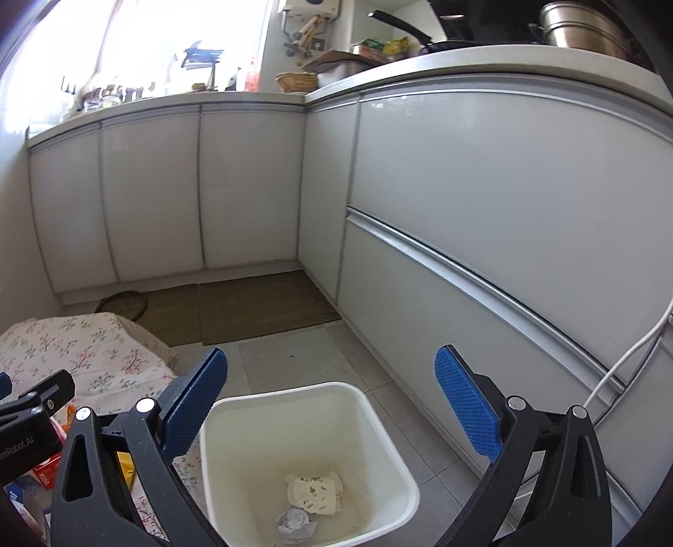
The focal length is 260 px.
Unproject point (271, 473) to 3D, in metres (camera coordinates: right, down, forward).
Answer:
(-0.111, 0.363, 0.372)

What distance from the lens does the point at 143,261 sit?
32.55 inches

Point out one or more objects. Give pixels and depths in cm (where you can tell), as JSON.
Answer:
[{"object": "small grey crumpled ball", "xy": [295, 522]}, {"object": "white bin", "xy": [379, 425], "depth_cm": 28.7}, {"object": "tiled floor", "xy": [286, 362], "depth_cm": 71.4}, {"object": "crumpled patterned paper", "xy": [316, 492], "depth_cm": 34.9}]

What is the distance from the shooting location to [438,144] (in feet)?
1.251

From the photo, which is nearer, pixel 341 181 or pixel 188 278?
pixel 341 181

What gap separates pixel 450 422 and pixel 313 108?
1.021 metres

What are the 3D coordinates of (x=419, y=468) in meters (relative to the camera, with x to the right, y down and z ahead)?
(0.194, 0.420, 0.434)

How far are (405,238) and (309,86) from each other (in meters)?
0.792

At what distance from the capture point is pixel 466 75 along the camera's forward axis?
11.02 inches

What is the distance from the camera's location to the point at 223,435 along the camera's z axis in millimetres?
286

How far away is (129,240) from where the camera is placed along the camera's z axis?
0.762 meters

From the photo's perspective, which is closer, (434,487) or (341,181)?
(434,487)

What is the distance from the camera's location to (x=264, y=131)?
82.1 cm

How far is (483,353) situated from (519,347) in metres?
0.071

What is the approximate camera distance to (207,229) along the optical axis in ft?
2.957

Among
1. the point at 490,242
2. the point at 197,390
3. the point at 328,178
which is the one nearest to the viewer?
the point at 197,390

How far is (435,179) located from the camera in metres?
0.406

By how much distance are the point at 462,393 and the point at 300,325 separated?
81.4 centimetres
